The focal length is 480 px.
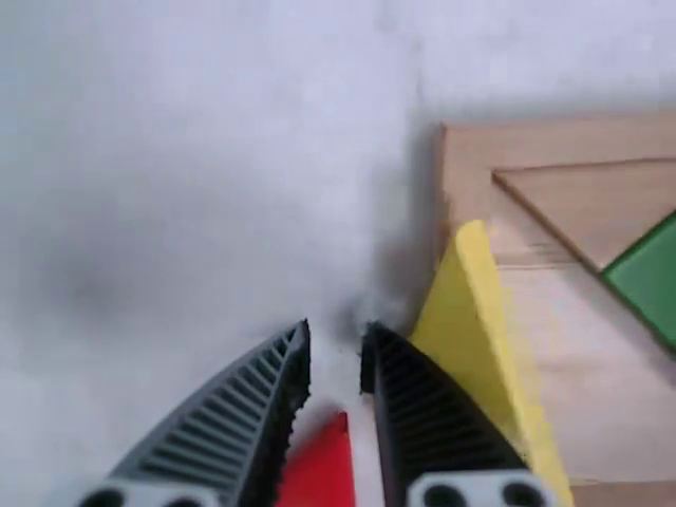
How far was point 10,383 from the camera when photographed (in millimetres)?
129

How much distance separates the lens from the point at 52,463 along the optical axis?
142 mm

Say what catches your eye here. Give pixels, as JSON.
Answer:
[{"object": "yellow triangle", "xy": [465, 329]}]

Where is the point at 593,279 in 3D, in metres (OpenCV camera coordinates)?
(0.059, 0.006, 0.111)

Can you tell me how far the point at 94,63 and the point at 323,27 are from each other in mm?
46

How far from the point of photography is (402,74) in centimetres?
9.5

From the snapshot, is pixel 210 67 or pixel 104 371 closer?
pixel 210 67

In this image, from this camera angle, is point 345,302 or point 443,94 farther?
point 345,302

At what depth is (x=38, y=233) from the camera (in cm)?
11.0

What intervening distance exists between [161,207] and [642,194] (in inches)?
4.04

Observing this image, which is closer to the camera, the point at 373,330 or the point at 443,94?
the point at 443,94

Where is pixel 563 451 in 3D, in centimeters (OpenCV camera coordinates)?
(6.3, 5.5, 13.4)

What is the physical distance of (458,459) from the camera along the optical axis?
83 mm

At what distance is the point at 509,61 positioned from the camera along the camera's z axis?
94mm

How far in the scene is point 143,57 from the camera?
0.309 ft

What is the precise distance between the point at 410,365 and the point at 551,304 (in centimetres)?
3.8

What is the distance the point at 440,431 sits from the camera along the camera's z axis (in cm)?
8.9
